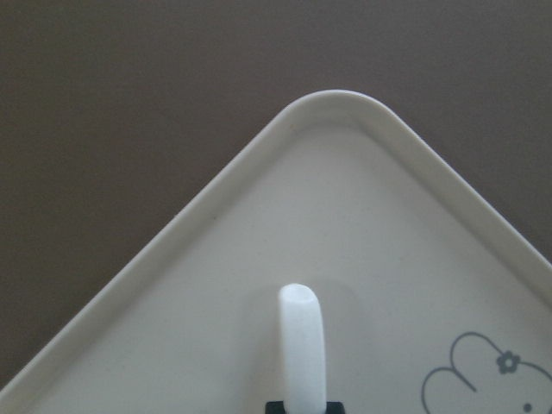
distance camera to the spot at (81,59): 174 millimeters
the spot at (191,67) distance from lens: 177 millimeters
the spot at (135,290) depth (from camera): 161 millimeters
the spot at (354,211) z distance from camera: 174 millimeters
